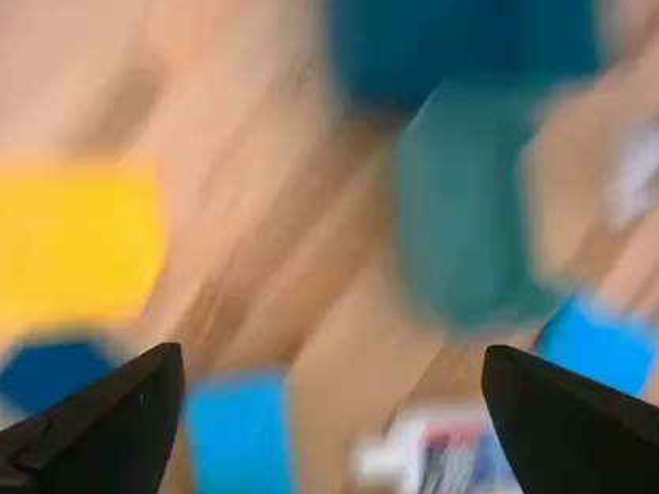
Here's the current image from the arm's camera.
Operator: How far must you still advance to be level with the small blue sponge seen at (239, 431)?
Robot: around 7.1 inches
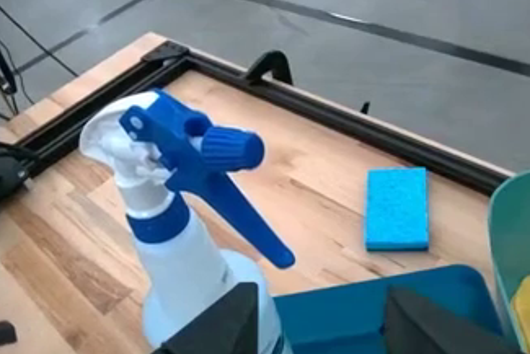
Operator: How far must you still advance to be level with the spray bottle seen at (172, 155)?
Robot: around 4.6 inches
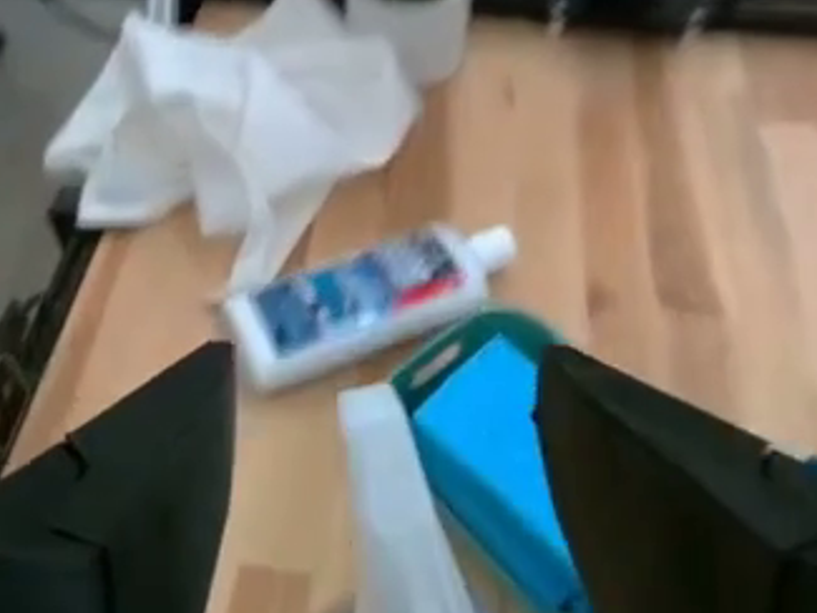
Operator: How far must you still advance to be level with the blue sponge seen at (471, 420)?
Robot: around 9.2 inches
